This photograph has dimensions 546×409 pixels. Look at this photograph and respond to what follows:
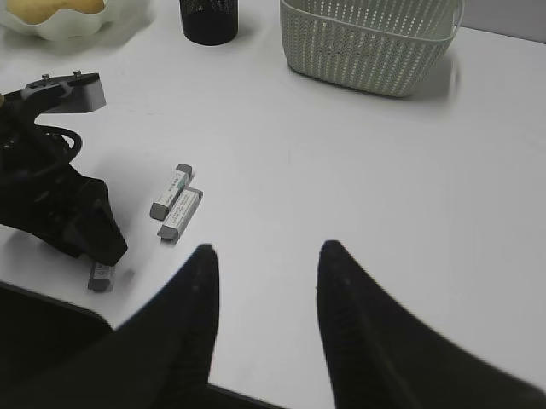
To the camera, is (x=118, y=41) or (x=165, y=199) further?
(x=118, y=41)

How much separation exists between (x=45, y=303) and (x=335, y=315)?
0.987ft

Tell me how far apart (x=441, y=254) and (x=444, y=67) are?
0.911 ft

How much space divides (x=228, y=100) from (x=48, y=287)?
263 millimetres

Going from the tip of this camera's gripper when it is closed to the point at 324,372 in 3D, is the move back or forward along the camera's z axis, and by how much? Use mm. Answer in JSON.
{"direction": "forward", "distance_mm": 182}

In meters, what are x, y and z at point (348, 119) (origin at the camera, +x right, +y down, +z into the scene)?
(0.082, -0.078, 0.467)

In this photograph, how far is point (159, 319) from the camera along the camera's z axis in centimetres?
7.9

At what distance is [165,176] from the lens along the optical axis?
0.406 m

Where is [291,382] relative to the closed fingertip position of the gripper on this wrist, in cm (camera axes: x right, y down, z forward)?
(1.3, 11.2, 17.8)

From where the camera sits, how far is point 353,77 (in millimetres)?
480

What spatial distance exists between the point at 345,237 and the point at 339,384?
0.922 ft

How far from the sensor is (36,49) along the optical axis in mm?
516

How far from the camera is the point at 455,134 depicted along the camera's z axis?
0.460 m

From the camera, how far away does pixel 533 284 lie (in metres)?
0.353

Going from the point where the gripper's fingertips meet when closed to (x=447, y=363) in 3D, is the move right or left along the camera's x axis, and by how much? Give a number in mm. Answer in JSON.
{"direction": "right", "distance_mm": 28}

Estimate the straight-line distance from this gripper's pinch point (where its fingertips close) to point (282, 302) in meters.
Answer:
0.222

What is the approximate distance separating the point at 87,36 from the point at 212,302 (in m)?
0.534

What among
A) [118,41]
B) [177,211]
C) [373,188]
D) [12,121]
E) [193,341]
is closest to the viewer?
[193,341]

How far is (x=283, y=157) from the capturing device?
0.428 meters

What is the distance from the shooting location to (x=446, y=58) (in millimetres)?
546

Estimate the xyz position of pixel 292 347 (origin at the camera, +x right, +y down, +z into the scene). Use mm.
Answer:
(13, 118, 313)

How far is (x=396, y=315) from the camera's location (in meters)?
0.082

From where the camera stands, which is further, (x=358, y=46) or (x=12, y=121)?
(x=358, y=46)

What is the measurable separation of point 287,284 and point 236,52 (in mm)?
322

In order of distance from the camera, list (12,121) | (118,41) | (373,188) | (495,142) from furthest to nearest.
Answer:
(118,41) → (495,142) → (373,188) → (12,121)

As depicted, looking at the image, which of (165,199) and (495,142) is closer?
(165,199)

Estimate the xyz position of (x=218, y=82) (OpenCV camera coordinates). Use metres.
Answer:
(-0.066, -0.127, 0.496)
